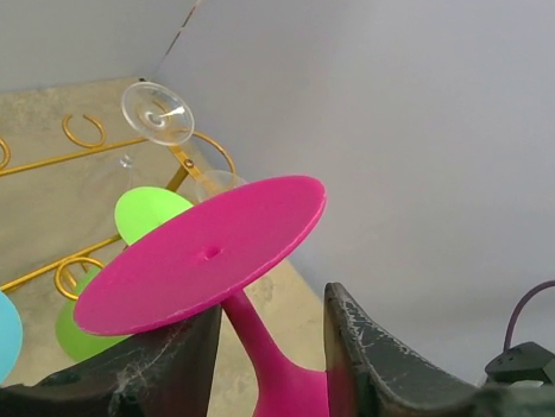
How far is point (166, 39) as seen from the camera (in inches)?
38.06

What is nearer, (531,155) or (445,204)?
(531,155)

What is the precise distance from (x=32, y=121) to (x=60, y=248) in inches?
9.32

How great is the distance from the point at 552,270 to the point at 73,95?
87.9 cm

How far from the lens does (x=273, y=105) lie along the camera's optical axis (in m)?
0.903

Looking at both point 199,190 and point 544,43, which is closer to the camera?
point 199,190

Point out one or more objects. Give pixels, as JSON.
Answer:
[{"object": "clear glass", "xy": [157, 112]}]

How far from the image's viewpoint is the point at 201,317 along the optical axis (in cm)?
11.3

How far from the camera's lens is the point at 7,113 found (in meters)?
0.751

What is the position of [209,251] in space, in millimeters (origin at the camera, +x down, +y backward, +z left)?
(12, -126, 18)

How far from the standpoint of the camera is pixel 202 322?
0.114 metres

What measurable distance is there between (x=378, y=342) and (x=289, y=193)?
0.190 ft

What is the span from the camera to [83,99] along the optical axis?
2.849 ft

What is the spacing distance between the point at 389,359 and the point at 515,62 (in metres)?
0.705

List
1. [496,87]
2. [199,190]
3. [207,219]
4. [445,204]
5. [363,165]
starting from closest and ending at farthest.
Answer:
1. [207,219]
2. [199,190]
3. [496,87]
4. [445,204]
5. [363,165]

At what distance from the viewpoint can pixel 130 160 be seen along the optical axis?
33.37 inches

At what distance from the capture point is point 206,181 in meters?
0.423

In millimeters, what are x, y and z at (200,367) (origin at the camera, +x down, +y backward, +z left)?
(38, -112, 19)
